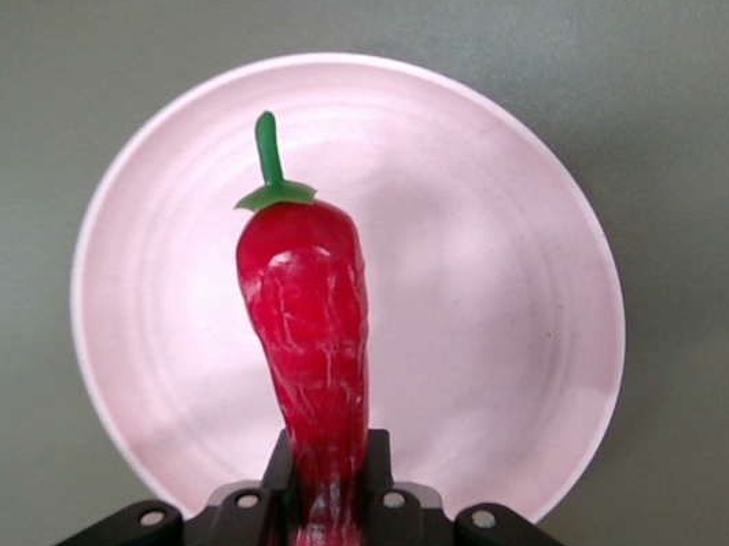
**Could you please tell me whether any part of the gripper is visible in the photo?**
Yes, it is visible.

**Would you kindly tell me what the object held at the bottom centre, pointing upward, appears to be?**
It appears to be a red chili pepper with a green stem.

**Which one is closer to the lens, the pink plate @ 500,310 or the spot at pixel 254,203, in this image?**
the spot at pixel 254,203

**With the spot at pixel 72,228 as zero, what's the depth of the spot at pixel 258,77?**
about -50 millimeters

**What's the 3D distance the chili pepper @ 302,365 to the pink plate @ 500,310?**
about 96 millimeters

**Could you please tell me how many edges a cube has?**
12 edges

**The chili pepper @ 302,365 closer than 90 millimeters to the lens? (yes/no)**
no

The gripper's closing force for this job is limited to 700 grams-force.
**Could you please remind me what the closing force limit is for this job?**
700 grams-force

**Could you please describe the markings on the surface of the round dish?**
Faint concentric rings

